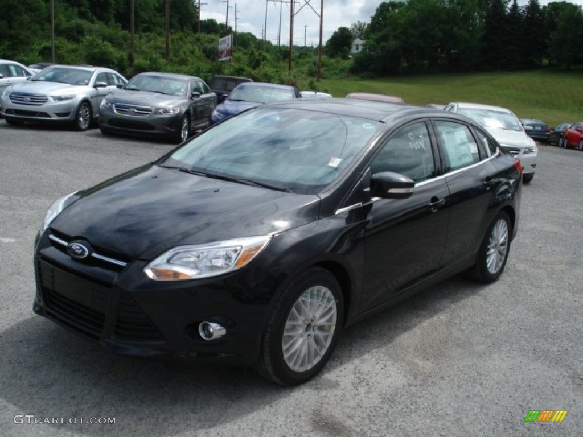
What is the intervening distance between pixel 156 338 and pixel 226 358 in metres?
0.38

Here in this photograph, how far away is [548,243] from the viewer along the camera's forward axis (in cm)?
785

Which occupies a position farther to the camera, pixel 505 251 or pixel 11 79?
pixel 11 79

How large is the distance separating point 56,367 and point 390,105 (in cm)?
320

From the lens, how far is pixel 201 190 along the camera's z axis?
3.92 meters

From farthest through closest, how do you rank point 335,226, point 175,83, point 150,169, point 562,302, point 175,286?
point 175,83 → point 562,302 → point 150,169 → point 335,226 → point 175,286

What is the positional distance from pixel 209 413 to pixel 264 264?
2.71 ft

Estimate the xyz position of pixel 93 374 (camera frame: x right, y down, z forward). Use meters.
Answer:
(-1.12, 0.88, 3.60)

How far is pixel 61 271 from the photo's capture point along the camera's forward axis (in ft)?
11.4

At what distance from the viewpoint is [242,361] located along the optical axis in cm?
340

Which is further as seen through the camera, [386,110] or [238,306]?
[386,110]

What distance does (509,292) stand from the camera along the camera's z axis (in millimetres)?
5816

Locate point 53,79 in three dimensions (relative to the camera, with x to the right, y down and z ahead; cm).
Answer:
(-582, -339, 1558)

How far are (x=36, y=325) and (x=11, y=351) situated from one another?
0.41 metres

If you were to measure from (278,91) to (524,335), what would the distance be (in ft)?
42.1

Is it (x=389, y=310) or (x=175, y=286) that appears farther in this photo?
(x=389, y=310)

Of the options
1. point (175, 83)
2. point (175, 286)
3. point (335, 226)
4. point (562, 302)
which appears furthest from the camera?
point (175, 83)

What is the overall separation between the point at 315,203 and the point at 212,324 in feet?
3.20

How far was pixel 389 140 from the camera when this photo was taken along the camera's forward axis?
4.43 meters

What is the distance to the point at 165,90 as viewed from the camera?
15609 millimetres

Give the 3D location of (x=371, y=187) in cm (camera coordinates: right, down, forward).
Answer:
(51, -20, 404)

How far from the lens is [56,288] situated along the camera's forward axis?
11.6 feet

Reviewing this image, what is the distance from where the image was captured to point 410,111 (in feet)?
16.1
